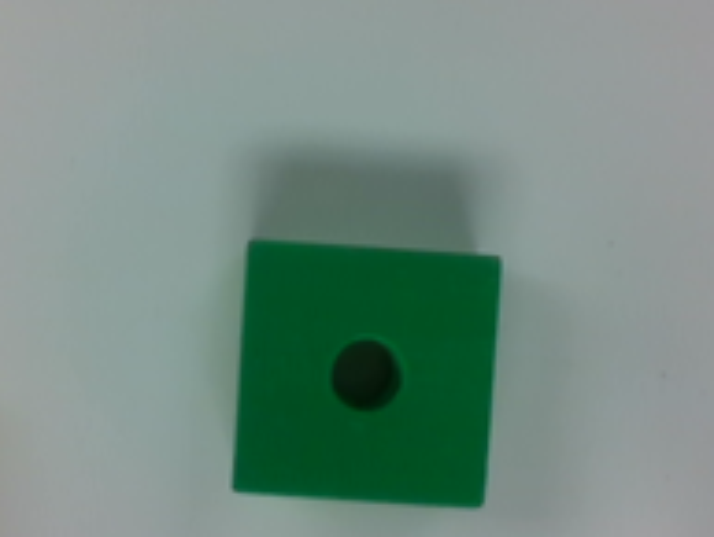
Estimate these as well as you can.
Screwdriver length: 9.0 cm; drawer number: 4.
(1) distance camera the spot at pixel x=619, y=357
Give it in millimetres. Digits only.
Solution: 300
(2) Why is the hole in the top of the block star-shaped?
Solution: The hole isn't star-shaped; it is round.
(3) How far does the camera sit from the green block at x=368, y=375 (millimetres)? Digits only.
Solution: 288
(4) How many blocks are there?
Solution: There is one block.
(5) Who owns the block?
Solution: Can't tell from the photo.
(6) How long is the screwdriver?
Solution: The screwdriver is 9.0 cm long.
